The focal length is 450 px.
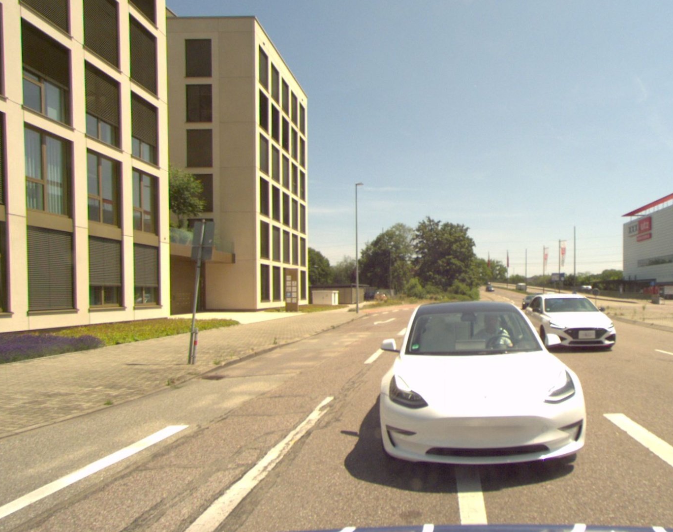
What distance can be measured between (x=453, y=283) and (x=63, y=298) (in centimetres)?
6169

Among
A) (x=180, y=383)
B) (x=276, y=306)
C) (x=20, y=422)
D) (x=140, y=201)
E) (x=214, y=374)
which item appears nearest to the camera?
(x=20, y=422)

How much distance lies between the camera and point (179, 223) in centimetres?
3896

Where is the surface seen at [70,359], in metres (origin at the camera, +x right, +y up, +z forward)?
(-6.76, -2.56, 13.49)

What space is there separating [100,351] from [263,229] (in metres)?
24.9

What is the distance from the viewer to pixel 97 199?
21590 millimetres

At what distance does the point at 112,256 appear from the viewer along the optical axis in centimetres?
2215

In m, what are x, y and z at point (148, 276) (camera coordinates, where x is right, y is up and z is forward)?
(-8.71, -0.63, 24.36)

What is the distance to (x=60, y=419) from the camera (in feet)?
25.2

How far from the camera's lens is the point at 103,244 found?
21709mm

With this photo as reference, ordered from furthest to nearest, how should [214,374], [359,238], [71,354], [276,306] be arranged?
[276,306] → [359,238] → [71,354] → [214,374]

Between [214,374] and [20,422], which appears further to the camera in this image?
[214,374]

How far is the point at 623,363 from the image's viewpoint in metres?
8.82

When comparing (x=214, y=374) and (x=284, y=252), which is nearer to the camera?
(x=214, y=374)

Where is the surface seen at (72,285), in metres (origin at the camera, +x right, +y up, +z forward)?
(-9.75, -0.89, 19.86)

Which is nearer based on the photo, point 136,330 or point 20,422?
point 20,422

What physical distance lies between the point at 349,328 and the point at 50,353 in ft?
39.8

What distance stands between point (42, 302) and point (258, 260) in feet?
63.7

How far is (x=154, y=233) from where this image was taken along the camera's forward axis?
25.3 m

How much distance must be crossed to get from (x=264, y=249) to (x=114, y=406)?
31.0 m

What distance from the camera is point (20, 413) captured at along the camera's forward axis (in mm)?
8104

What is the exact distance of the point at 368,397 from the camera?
24.3 ft

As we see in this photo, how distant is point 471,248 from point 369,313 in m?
44.4
